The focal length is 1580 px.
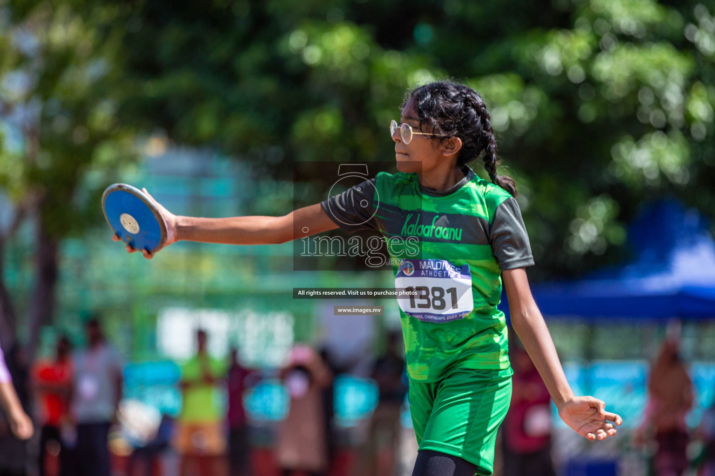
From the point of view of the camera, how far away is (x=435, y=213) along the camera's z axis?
564 centimetres

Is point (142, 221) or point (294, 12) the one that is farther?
point (294, 12)

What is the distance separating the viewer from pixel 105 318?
33125 mm

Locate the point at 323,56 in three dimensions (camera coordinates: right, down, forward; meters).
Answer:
(-0.30, -1.58, 13.69)

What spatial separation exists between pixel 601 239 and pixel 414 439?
940cm

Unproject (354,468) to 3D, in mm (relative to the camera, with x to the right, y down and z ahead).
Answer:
(-31, 2810, 19203)

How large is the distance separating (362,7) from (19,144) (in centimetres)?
1275

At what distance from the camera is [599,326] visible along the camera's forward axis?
2423cm

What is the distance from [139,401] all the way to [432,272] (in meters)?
23.9

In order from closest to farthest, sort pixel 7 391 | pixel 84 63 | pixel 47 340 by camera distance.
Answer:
pixel 7 391, pixel 84 63, pixel 47 340

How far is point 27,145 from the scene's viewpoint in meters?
26.0

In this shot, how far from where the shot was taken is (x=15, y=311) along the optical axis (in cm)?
3206

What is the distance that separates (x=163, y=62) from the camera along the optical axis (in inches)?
688

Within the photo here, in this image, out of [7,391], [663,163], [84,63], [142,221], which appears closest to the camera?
[142,221]

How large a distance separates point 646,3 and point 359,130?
2858 millimetres

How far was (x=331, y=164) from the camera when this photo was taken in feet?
50.2

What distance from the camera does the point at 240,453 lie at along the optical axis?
19219 mm

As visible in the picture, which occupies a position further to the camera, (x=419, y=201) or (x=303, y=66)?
(x=303, y=66)

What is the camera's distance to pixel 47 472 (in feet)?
60.3

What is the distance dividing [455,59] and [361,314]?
873cm

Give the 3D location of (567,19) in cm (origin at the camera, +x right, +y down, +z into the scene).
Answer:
(203, -211, 1523)

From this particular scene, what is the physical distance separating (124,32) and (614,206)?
19.7 ft

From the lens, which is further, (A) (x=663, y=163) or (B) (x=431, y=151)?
(A) (x=663, y=163)
